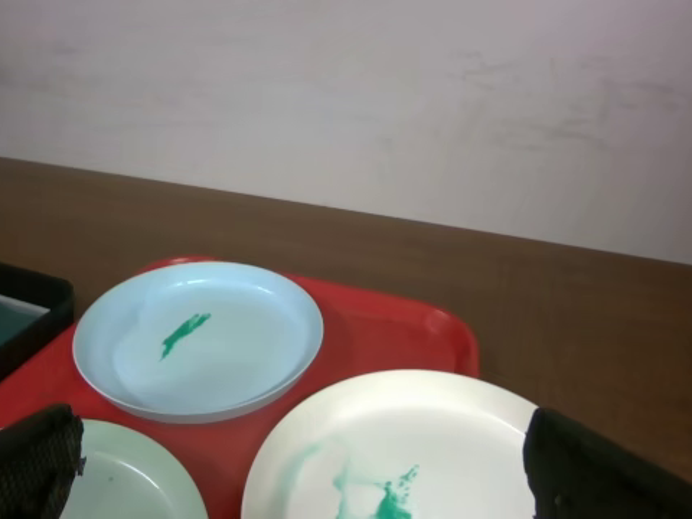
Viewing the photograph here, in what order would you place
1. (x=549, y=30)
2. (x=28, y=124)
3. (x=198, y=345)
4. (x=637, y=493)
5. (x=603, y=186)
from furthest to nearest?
(x=28, y=124) → (x=603, y=186) → (x=549, y=30) → (x=198, y=345) → (x=637, y=493)

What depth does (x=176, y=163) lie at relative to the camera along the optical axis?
654mm

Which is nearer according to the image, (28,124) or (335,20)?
(335,20)

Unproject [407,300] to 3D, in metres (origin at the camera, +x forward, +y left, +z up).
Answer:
(0.426, -0.053, -0.037)

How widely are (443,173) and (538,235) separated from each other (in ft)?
0.47

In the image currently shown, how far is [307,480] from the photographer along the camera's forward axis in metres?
0.27

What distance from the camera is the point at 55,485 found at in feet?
0.27

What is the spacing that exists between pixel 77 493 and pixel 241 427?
0.10 m

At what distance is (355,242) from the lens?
55.6cm

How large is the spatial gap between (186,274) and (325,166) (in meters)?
0.27

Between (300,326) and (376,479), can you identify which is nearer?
(376,479)

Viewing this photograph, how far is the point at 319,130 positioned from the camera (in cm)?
60.0

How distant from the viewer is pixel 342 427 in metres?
0.30

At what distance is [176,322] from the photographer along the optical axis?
1.243ft

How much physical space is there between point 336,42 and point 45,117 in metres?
0.45

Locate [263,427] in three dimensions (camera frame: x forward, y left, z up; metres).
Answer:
(0.302, 0.055, -0.110)

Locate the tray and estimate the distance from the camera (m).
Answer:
(391, 335), 0.404 m

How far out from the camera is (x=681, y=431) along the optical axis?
0.35 meters
